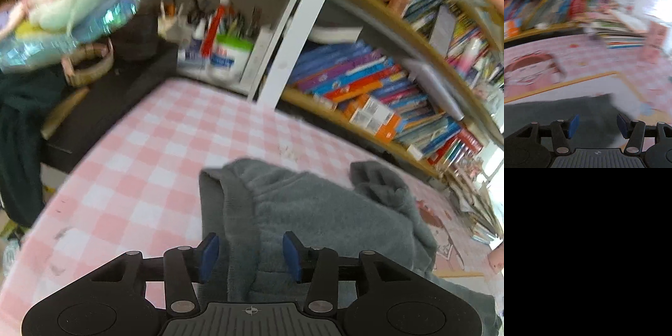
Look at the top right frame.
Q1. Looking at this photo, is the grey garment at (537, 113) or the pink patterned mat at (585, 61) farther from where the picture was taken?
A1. The pink patterned mat

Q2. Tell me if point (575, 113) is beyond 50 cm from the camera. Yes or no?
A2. No

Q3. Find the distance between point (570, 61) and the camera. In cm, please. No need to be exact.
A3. Approximately 37 cm

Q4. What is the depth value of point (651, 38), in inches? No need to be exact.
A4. Approximately 14 in

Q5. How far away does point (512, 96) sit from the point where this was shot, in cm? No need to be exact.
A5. Approximately 25 cm

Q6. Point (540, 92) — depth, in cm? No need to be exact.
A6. Approximately 27 cm

